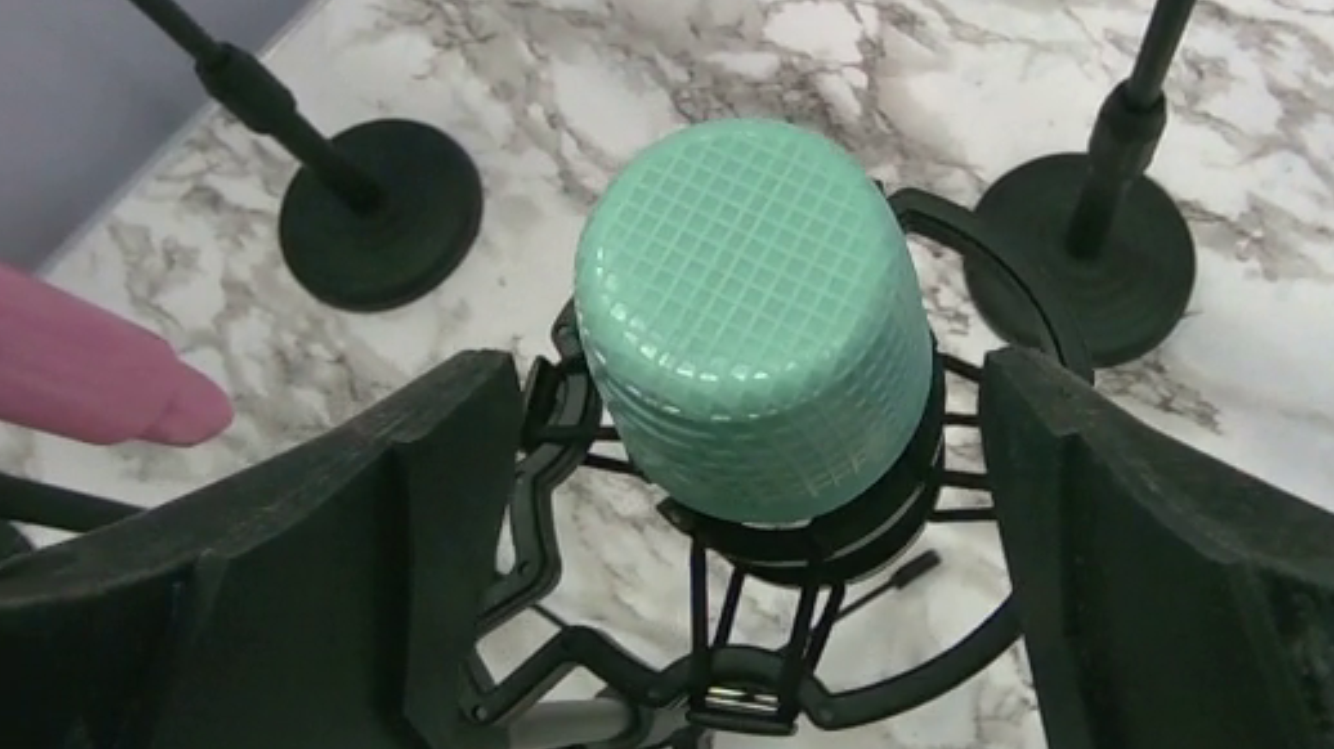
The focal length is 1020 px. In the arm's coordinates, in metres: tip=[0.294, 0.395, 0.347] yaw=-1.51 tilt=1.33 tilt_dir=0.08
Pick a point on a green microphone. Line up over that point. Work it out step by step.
Green microphone: pixel (750, 312)
Going straight down, the gripper lands at: (748, 375)
Gap right in the picture ≈ 0.007 m
Gap up in the picture ≈ -0.008 m (as if seen from straight overhead; perspective puts the point's pixel above the landing spot)
Picture right, in the arm's axes = (cos(yaw), sin(yaw)) = (cos(-1.51), sin(-1.51)) = (0.061, -0.998)
Picture up, in the arm's axes = (-sin(yaw), cos(yaw)) = (0.998, 0.061)
Move = gap right × picture right + gap up × picture up = 0.007 × (0.061, -0.998) + (-0.008) × (0.998, 0.061) = (-0.008, -0.007) m
Target = tip + move = (0.294, 0.395) + (-0.008, -0.007) = (0.286, 0.388) m
Length of the move = √((-0.008)² + (-0.007)²) = 0.011 m
Already lined up (within 0.02 m)? 0.011 < 0.02, so yes
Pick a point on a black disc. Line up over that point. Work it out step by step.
Black disc: pixel (374, 261)
Going straight down, the gripper lands at: (748, 375)
Gap right in the picture ≈ -0.236 m
Gap up in the picture ≈ 0.175 m
Picture right, in the arm's axes = (cos(yaw), sin(yaw)) = (cos(-1.51), sin(-1.51)) = (0.061, -0.998)
Picture up, in the arm's axes = (-sin(yaw), cos(yaw)) = (0.998, 0.061)
Move = gap right × picture right + gap up × picture up = -0.236 × (0.061, -0.998) + 0.175 × (0.998, 0.061) = (0.160, 0.246) m
Target = tip + move = (0.294, 0.395) + (0.160, 0.246) = (0.454, 0.641) m
Length of the move = √(0.160² + 0.246²) = 0.293 m
Already lined up (within 0.02 m)? 0.293 ≥ 0.02, so no
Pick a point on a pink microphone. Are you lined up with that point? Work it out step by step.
Pink microphone: pixel (52, 364)
Going straight down, the gripper lands at: (748, 375)
Gap right in the picture ≈ -0.169 m
Gap up in the picture ≈ 0.029 m
Picture right, in the arm's axes = (cos(yaw), sin(yaw)) = (cos(-1.51), sin(-1.51)) = (0.061, -0.998)
Picture up, in the arm's axes = (-sin(yaw), cos(yaw)) = (0.998, 0.061)
Move = gap right × picture right + gap up × picture up = -0.169 × (0.061, -0.998) + 0.029 × (0.998, 0.061) = (0.019, 0.170) m
Target = tip + move = (0.294, 0.395) + (0.019, 0.170) = (0.313, 0.565) m
Length of the move = √(0.019² + 0.170²) = 0.171 m
Lined up (within 0.02 m)? 0.171 ≥ 0.02, so no
